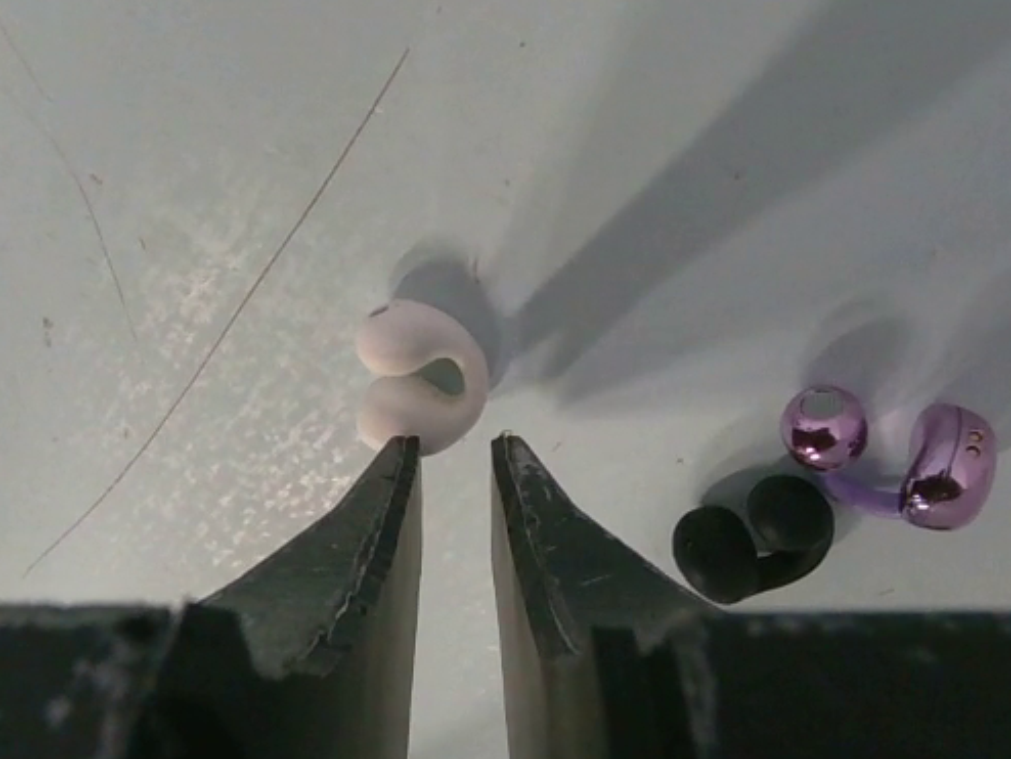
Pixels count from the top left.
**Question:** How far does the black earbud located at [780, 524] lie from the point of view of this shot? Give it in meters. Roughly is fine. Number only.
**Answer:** 0.14

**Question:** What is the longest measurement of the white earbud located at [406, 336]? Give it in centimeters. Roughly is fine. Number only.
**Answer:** 3

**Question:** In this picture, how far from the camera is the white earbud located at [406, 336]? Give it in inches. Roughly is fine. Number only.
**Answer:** 6

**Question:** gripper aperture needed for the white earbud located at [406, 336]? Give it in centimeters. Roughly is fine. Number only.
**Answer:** 2

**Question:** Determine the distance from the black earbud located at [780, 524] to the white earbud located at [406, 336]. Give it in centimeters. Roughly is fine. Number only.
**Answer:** 7

